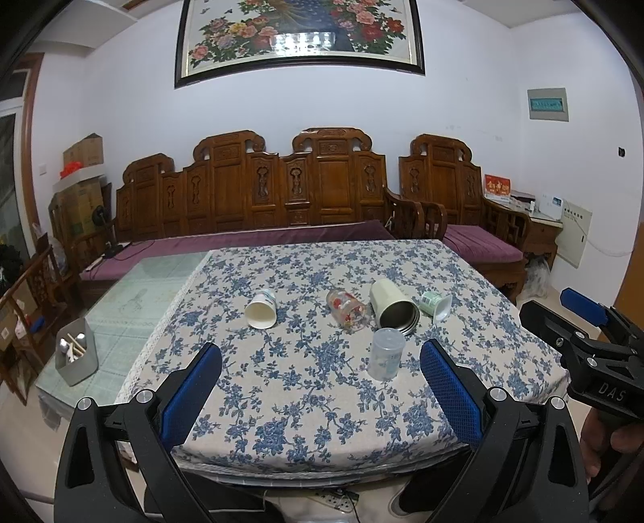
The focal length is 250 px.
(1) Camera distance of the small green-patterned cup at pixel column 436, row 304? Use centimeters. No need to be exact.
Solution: 51cm.
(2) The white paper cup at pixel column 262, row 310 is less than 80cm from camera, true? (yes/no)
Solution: Yes.
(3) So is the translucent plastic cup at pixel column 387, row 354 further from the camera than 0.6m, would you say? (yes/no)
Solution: No.
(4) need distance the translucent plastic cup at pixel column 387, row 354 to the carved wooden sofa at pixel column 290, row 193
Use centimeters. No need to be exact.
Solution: 137cm.
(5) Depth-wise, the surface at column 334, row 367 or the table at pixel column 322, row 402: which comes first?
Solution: The table at pixel column 322, row 402.
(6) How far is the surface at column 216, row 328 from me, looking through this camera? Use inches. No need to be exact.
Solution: 21in.
